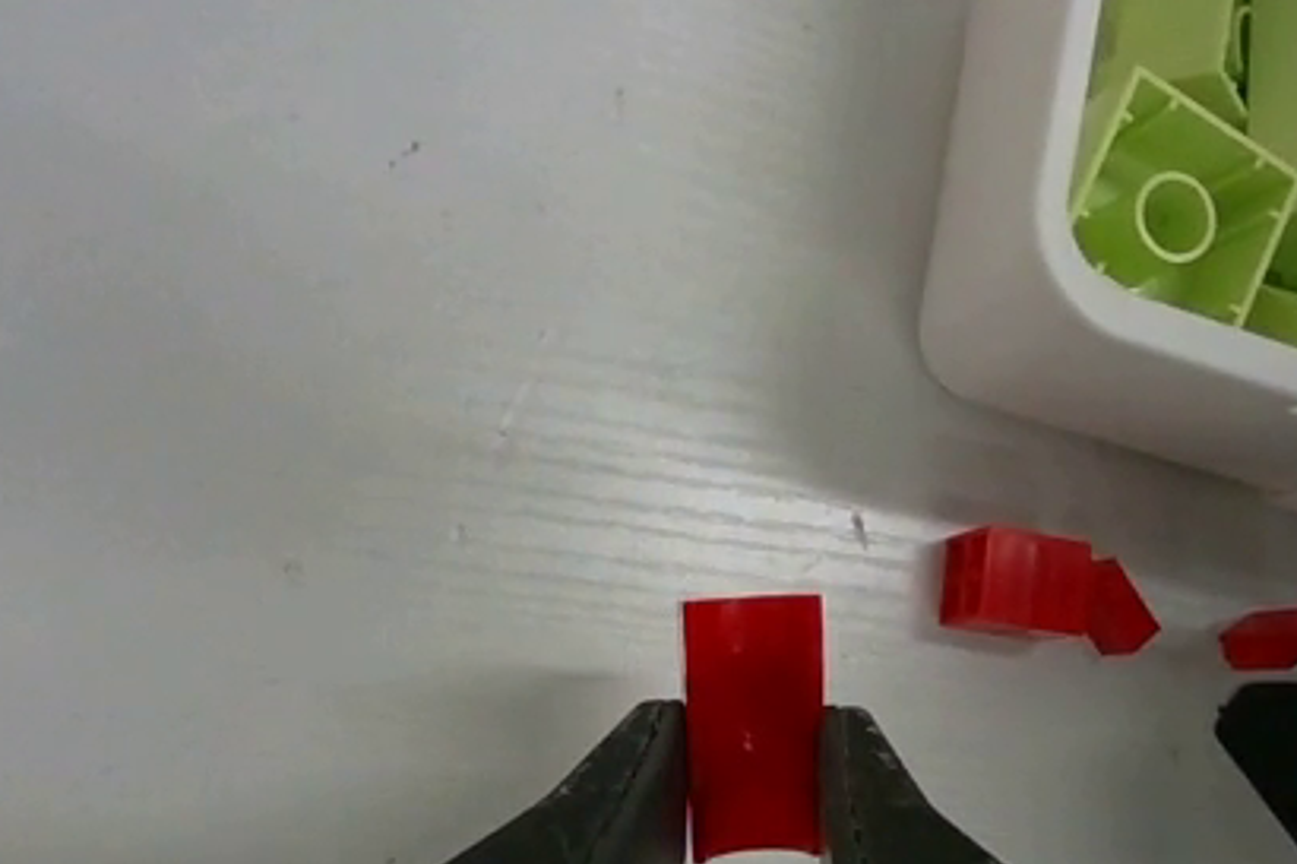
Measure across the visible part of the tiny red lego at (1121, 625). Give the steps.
True size ≈ 1.5 cm
Endpoints: (1092, 583), (1138, 651)
Size in pixels = sqrt((1138 - 1092)^2 + (651 - 583)^2) = 82 px
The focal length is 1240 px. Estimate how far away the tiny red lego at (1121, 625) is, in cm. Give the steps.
Depth = focal length * true size / size in pixels = 1240 * 1.5 / 82 = 22.7 cm
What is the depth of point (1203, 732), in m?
0.230
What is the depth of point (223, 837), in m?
0.173
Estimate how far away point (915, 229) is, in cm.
21.9
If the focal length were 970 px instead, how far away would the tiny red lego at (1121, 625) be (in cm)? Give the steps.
Depth = focal length * true size / size in pixels = 970 * 1.5 / 82 = 17.7 cm
